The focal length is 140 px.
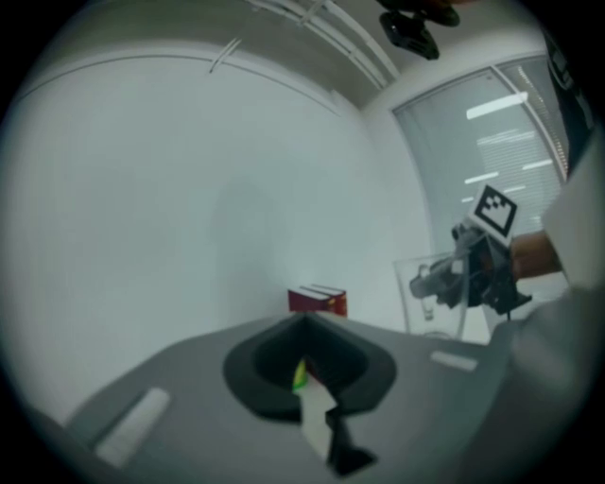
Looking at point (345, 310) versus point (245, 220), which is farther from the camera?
point (245, 220)

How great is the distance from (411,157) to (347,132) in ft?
1.825

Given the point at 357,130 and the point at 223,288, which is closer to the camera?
the point at 223,288

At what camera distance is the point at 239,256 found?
15.41 inches

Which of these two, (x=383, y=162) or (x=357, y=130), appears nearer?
(x=357, y=130)

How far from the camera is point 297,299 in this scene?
407mm

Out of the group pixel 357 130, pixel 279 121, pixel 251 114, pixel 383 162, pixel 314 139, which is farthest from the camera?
pixel 383 162

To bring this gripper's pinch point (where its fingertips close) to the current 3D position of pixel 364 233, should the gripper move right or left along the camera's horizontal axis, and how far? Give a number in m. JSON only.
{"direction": "right", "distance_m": 0.341}

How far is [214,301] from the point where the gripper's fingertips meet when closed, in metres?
0.349

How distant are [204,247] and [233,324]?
232 millimetres

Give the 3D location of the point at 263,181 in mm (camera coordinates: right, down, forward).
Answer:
(-138, -213, 465)

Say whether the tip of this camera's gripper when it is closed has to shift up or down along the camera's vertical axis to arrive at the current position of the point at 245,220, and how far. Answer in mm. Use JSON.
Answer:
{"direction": "up", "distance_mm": 118}

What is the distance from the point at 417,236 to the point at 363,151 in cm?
76.8

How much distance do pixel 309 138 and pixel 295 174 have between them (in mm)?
274

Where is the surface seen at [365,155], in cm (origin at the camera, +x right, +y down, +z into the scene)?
(48.6, -67.6, 96.3)

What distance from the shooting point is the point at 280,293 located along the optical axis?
44.6 centimetres

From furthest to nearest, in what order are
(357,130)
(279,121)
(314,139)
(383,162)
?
(383,162) > (357,130) > (314,139) > (279,121)

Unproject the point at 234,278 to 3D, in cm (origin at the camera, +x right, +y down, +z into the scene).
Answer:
(-19.2, 10.3, 37.5)

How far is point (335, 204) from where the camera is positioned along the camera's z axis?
65.7 centimetres

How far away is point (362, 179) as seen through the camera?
0.858m

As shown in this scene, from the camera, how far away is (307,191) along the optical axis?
0.573m

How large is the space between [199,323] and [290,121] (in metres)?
0.886

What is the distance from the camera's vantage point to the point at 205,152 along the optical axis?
35.7 cm

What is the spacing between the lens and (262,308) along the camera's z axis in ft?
1.326

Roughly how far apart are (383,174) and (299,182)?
97.1cm

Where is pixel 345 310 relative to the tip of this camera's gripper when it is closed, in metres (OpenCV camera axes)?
(0.110, 0.138, 0.256)

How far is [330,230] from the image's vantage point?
61.4 cm
